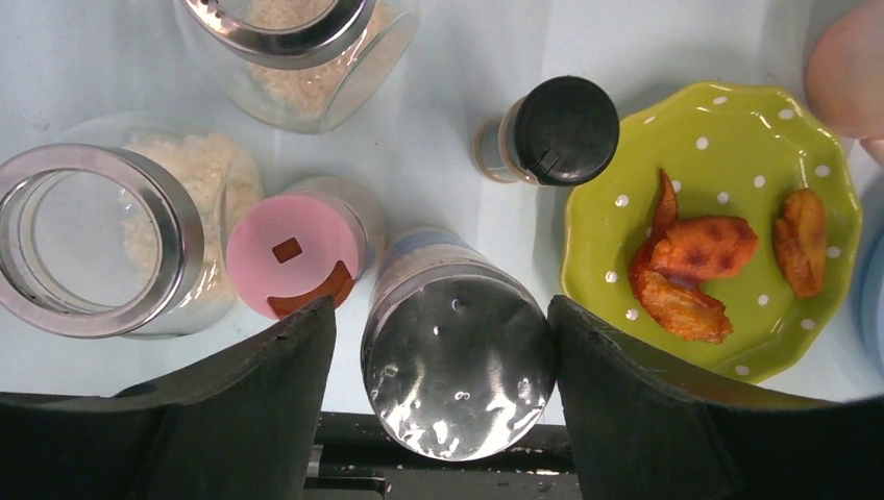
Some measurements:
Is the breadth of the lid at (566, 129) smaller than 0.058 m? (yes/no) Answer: yes
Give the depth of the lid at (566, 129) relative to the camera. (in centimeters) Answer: Its depth is about 16.6 cm.
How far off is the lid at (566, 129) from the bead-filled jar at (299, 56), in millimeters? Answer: About 99 mm.
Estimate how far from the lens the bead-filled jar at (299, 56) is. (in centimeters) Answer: The depth is 15.6 cm.
